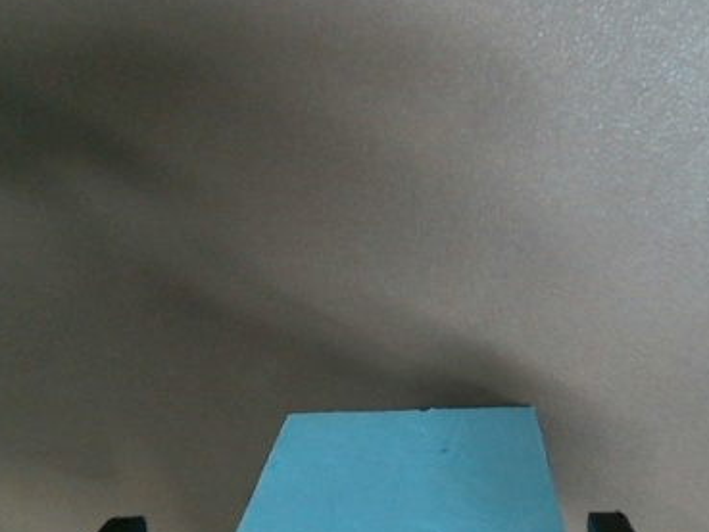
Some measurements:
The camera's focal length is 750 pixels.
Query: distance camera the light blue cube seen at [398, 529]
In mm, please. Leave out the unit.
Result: 130
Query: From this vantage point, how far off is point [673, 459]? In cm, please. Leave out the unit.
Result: 16.9
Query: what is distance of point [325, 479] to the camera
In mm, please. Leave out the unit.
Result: 148
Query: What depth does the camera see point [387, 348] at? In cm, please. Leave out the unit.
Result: 17.0
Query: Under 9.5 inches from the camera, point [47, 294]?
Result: yes
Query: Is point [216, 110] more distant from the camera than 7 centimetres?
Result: yes
